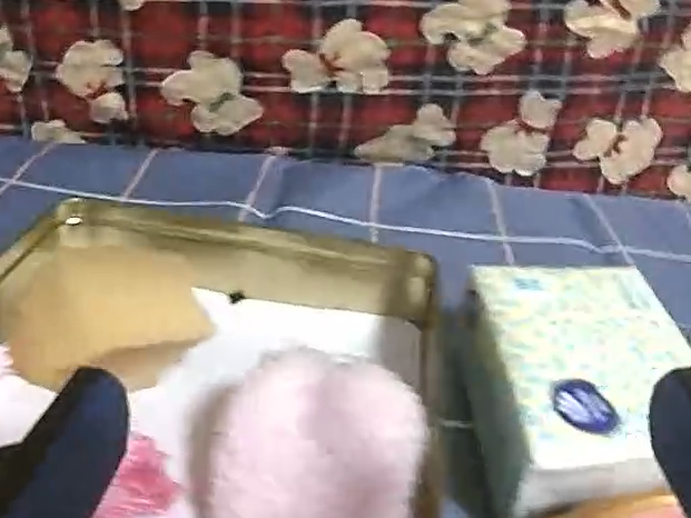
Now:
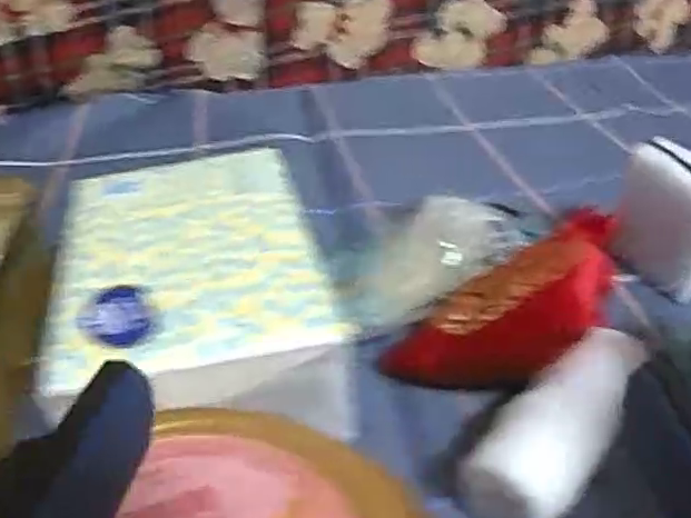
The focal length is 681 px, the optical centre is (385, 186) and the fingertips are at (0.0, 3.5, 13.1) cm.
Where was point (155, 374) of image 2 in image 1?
[628, 459]
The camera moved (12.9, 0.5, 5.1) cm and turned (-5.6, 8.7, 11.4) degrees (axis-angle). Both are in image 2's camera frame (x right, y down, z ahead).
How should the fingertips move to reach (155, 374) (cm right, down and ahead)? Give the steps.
Same point in image 1: (628, 459)
Lens distortion: too large to triangulate
Depth ~ 17.8 cm
Right of the camera ~ -6.5 cm
Down from the camera ~ 5.3 cm
Offset = (right, down, depth) - fingertips = (-6.5, 5.3, 17.8) - (0.0, 3.5, 13.1) = (-6.5, 1.8, 4.7) cm
Would the fingertips close on that exact spot? no
